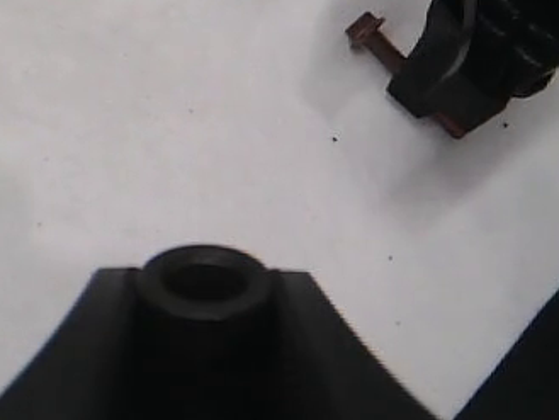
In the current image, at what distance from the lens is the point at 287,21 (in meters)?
0.375

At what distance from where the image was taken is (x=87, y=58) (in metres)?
0.327

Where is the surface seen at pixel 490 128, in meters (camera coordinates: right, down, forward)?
(0.098, -0.039, 0.402)

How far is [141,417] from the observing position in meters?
0.112

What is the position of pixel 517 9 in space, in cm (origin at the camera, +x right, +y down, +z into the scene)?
(8.2, -6.9, 29.3)

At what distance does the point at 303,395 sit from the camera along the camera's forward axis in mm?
92

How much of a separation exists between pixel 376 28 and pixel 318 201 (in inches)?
3.55

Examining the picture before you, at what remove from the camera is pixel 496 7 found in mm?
297

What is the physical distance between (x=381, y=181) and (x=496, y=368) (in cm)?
8.6

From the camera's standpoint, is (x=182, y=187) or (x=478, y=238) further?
(x=478, y=238)

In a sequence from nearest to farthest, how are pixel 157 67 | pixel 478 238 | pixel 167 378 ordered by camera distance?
1. pixel 167 378
2. pixel 157 67
3. pixel 478 238

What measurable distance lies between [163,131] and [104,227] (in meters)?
0.048

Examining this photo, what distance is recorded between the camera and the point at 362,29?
378 millimetres

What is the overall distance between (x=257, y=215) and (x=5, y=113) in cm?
10.5

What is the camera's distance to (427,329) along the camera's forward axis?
35.0 cm

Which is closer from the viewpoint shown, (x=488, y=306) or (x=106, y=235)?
(x=106, y=235)

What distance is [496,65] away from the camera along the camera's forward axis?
1.047 ft

